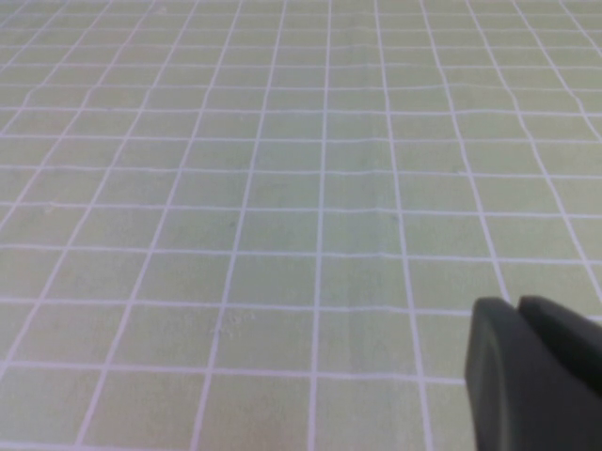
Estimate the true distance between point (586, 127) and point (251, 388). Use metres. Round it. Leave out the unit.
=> 0.32
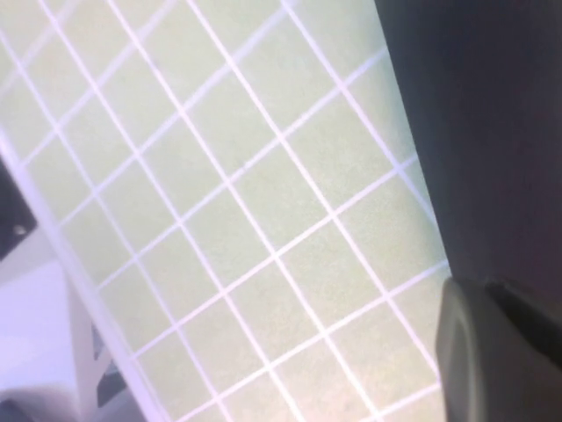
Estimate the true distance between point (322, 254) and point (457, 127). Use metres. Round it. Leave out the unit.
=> 0.09
